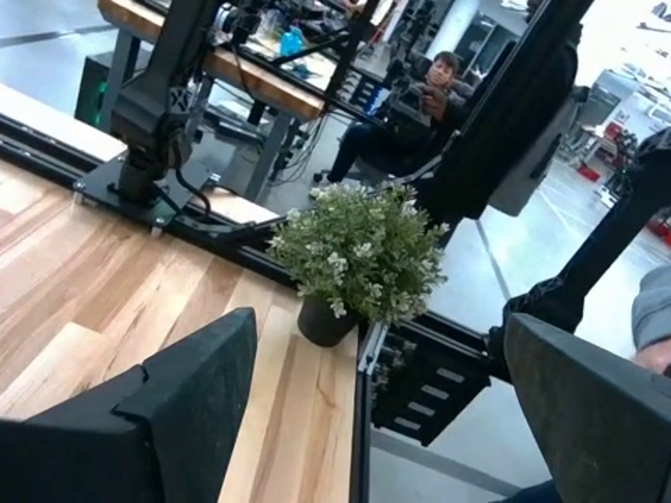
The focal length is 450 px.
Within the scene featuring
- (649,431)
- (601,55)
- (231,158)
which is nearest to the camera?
(649,431)

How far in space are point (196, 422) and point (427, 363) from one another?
66.9cm

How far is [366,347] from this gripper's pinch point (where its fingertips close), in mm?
505

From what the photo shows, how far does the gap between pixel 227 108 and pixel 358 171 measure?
34.74 inches

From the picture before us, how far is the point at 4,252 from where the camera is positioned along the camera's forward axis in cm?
48.3

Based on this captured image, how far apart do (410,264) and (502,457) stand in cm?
181.0

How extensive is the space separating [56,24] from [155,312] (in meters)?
3.852

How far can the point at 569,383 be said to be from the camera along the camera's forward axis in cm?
8.0

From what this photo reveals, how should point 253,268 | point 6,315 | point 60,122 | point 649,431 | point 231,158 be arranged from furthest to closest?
point 231,158
point 60,122
point 253,268
point 6,315
point 649,431

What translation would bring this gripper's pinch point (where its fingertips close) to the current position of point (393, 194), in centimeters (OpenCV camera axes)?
(5.4, -8.5, 40.7)

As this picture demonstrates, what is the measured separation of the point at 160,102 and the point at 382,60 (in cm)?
239.3

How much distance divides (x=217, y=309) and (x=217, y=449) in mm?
495

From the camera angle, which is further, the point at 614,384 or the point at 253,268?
the point at 253,268

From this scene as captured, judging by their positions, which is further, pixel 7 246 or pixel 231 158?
pixel 231 158

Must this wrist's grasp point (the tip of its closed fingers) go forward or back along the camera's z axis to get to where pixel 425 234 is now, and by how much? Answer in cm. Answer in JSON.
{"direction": "forward", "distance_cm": 39.6}

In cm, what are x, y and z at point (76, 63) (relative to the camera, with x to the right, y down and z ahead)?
(-170.2, -123.5, 299.3)

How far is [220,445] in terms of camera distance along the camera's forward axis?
0.085 meters

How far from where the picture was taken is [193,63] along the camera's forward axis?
54.6 centimetres

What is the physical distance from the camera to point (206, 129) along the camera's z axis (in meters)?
2.630

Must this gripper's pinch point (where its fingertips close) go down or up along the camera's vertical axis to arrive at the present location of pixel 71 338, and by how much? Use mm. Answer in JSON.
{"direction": "down", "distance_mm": 65}

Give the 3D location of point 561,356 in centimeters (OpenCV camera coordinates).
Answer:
(4.2, 1.9, 8.2)

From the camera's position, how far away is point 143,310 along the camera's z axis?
0.506m

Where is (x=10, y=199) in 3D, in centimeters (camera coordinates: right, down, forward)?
(-38.9, -6.3, 54.7)

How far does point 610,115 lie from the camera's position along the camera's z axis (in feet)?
14.678

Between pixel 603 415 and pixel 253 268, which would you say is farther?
pixel 253 268

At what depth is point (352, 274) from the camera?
48.5cm

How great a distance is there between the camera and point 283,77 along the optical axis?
1629mm
